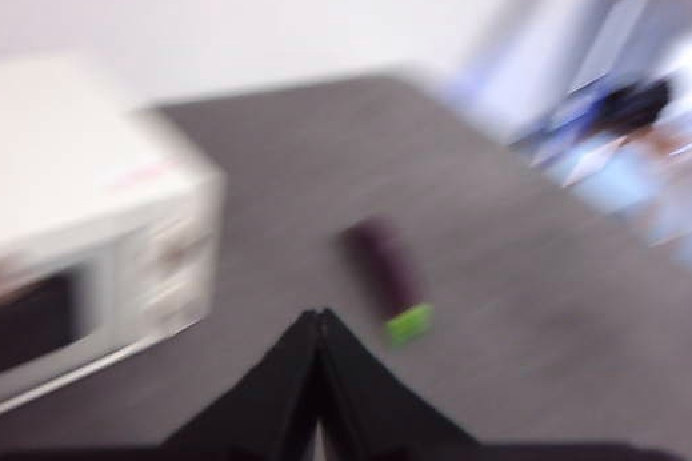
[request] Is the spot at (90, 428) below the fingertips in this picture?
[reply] Yes.
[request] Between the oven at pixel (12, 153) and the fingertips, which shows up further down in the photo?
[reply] The fingertips.
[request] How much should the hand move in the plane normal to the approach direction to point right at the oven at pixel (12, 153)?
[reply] Left 207 mm, then down 39 mm.
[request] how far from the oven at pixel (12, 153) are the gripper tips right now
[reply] Roughly 362 mm.
